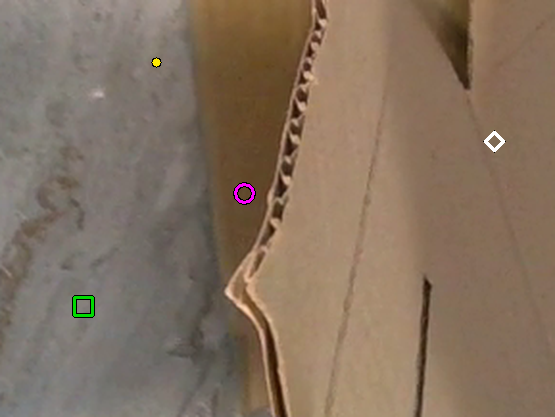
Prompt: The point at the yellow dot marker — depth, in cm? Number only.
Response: 21.4

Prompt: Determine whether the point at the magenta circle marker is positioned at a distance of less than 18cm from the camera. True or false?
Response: false

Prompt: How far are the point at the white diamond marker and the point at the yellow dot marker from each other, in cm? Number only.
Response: 14.3

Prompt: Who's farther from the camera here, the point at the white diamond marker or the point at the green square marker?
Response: point at the white diamond marker

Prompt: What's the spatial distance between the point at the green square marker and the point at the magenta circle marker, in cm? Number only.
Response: 6.4

